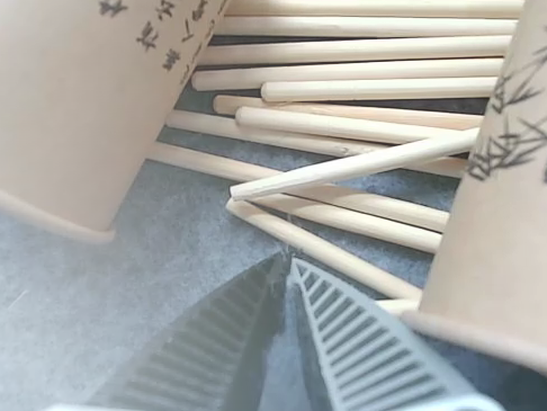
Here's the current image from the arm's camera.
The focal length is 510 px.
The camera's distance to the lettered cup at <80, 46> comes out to 3.7 in.
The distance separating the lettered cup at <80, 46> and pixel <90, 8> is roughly 0.3 in.
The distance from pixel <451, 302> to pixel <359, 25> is 3.4 in.
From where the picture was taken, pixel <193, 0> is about 4.2 in away.
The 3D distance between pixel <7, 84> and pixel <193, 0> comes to 1.6 in.
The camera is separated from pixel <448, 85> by 5.2 in.
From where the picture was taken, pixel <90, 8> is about 3.7 in away.
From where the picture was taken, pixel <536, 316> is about 2.7 in away.
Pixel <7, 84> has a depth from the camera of 3.5 in.
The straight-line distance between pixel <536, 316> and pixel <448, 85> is 3.1 in.
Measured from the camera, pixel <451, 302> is 3.3 in away.
